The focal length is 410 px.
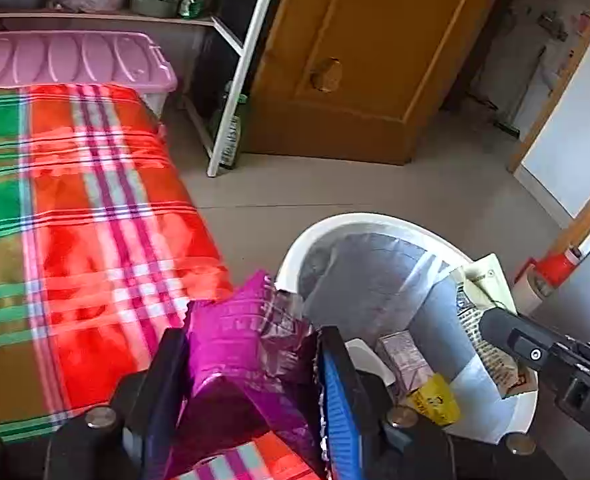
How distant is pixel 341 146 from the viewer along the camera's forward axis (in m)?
1.487

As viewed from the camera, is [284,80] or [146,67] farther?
[284,80]

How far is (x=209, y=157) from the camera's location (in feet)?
3.943

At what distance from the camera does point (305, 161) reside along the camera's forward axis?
1.449 metres

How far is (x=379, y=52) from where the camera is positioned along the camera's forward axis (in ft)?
4.084

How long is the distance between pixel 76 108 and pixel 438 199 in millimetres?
1550

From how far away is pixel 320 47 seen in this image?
115.3cm

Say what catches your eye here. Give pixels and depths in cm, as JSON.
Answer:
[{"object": "crumpled purple foil wrapper", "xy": [248, 355], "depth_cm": 9.3}, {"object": "metal shelf rack", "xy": [99, 17], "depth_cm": 91.1}, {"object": "white trash bin", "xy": [325, 235], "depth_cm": 33.7}, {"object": "pink-lidded storage box", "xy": [62, 61], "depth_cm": 77.2}]

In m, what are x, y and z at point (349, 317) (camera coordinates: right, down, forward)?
(0.057, 0.079, 0.417)

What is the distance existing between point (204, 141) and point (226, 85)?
0.621 ft

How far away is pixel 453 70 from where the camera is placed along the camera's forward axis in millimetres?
1422

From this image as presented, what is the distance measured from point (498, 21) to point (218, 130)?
8.184 ft

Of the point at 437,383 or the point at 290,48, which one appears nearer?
the point at 437,383

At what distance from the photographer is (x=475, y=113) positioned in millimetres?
2894

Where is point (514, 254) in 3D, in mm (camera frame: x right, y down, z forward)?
(954, 64, 1596)

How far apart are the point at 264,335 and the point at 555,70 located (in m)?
3.897

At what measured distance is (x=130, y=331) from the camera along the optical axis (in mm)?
210

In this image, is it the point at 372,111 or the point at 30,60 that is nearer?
the point at 30,60
